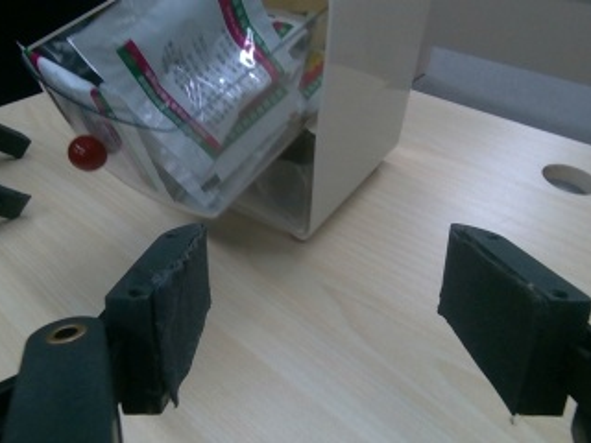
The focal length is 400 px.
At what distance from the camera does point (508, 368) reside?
76 mm

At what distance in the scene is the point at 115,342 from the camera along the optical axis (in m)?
0.065

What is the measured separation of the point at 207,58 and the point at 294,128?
0.062 metres

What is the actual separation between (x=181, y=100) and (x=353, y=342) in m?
0.169

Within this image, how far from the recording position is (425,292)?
27.5 centimetres

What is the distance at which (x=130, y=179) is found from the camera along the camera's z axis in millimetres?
204

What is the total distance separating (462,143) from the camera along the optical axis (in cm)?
41.9

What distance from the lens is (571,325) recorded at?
6.8 cm

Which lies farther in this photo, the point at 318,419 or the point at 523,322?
the point at 318,419

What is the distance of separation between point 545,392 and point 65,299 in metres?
0.272

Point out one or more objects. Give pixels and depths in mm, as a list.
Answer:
- bin [176,93]: 160 mm

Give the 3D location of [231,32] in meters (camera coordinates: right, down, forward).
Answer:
(-0.028, -0.083, 0.175)

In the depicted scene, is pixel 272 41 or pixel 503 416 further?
pixel 503 416

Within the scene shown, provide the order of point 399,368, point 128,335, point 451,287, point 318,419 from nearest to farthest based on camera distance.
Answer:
point 128,335
point 451,287
point 318,419
point 399,368

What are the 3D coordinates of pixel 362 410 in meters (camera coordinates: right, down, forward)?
(0.036, 0.102, 0.216)

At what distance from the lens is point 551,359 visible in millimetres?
70

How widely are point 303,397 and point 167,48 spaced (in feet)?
0.603

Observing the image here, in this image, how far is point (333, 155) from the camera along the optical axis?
25.7 cm
